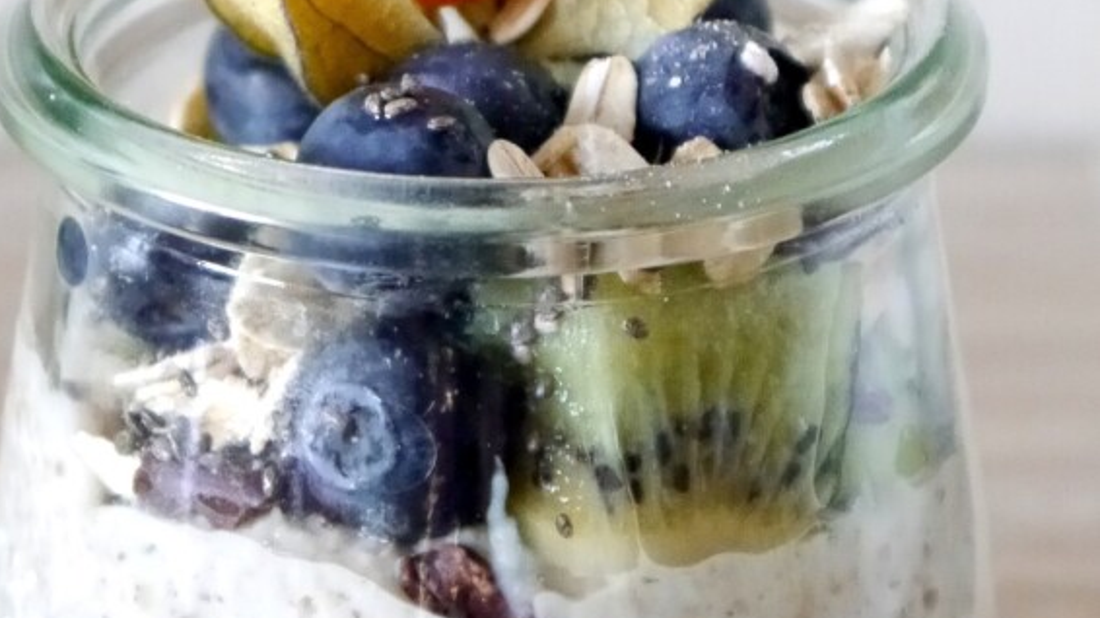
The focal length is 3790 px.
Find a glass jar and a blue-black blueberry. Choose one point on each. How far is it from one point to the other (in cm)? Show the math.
Glass jar: at (482, 605), depth ≈ 26.6 cm
Blue-black blueberry: at (395, 430), depth ≈ 26.2 cm
Difference in the image plane ≈ 1.4 cm
Depth difference = 26.6 − 26.2 = 0.4 cm
Straight-line distance = √(difference in the image plane² + depth difference²) = √(1.4² + 0.4²) = 1.5 cm
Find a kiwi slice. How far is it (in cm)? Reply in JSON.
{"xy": [688, 414], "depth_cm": 26.6}
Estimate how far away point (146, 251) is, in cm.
27.7
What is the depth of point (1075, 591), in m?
0.379
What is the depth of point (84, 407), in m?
0.281
